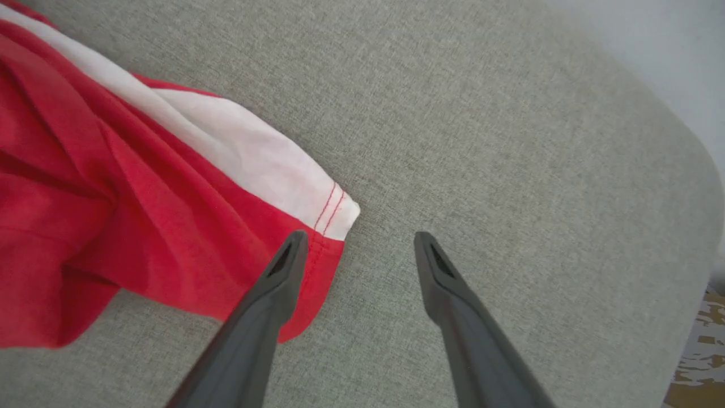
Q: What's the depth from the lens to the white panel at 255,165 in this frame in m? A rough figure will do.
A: 0.13 m
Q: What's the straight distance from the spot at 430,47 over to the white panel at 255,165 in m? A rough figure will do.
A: 0.12 m
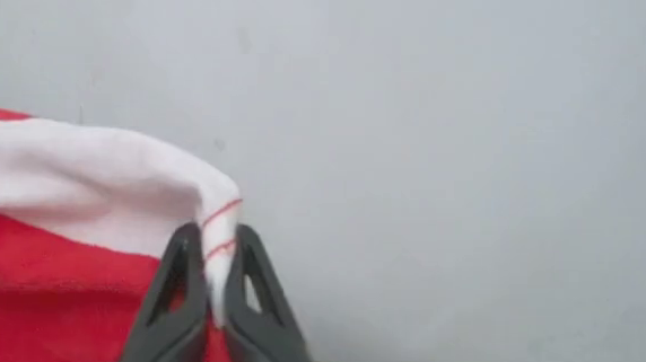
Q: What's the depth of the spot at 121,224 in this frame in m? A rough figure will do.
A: 0.13 m
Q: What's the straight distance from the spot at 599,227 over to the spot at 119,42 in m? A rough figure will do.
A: 0.34 m
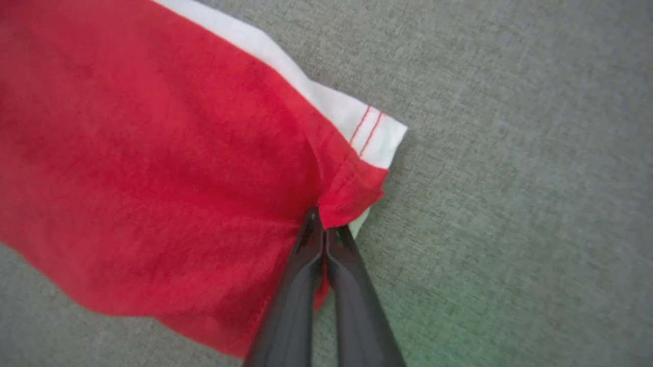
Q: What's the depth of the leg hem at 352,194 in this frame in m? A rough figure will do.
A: 0.09 m
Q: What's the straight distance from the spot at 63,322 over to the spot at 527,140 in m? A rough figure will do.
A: 0.21 m
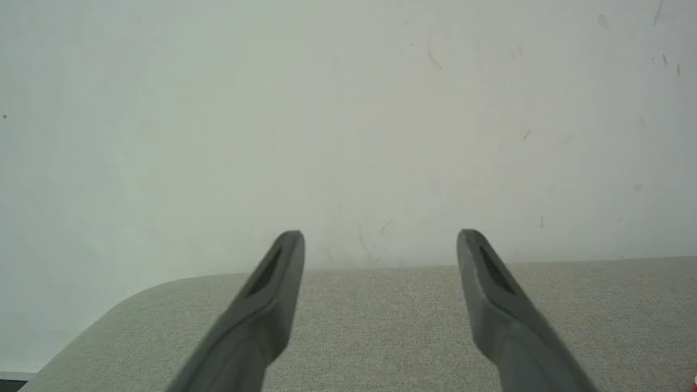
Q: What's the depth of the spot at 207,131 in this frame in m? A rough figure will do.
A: 0.56 m
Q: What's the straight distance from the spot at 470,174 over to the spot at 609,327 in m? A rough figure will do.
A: 0.27 m
